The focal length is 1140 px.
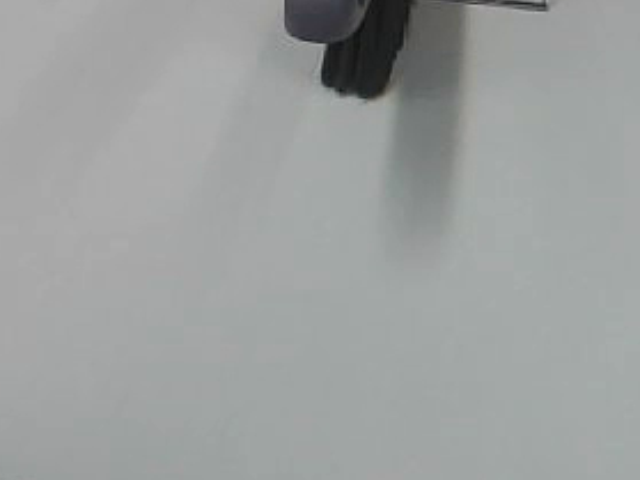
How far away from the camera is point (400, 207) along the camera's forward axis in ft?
1.726

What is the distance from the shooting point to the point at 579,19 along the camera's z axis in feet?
2.071

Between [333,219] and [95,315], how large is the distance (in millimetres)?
114

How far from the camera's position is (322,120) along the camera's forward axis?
0.569 meters

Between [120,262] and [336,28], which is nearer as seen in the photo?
[336,28]

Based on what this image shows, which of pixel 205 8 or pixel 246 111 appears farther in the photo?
pixel 205 8

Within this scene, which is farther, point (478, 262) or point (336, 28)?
point (478, 262)

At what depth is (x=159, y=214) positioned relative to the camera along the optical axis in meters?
0.523

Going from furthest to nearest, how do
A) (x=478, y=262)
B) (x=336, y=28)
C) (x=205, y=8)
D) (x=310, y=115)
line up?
(x=205, y=8)
(x=310, y=115)
(x=478, y=262)
(x=336, y=28)

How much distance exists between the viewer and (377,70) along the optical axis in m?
0.581

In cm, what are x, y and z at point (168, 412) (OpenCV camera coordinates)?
(-5.8, 6.6, 44.7)

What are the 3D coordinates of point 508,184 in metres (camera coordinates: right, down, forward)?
(0.089, -0.026, 0.537)

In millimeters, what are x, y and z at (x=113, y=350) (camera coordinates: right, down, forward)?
(-83, 44, 468)

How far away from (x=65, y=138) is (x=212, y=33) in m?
0.108

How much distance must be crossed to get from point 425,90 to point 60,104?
18.1 centimetres

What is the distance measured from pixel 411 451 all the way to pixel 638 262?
14.4 centimetres

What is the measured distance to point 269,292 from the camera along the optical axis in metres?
0.490

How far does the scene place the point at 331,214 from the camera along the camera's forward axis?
1.715 feet

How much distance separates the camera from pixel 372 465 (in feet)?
1.404

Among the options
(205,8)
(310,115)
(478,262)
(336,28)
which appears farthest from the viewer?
(205,8)

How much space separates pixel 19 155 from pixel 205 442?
0.190 meters

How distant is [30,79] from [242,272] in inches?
6.79

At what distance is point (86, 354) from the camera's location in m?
0.467
